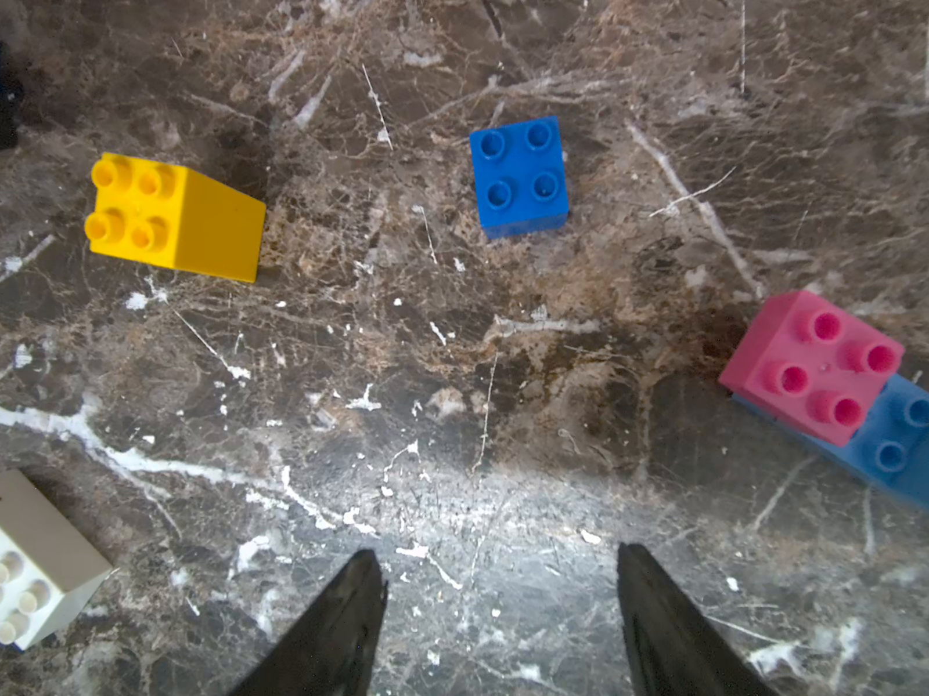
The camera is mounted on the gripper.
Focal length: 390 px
(1) Is the pink brick at (813, 363) closest to the right or left edge of the photo?
Solution: right
(2) If the robot exchanged the positions of the blue brick at (515, 153) and the pink brick at (813, 363), would the blue brick at (515, 153) appear on the left or right of the pink brick at (813, 363)?
Solution: right
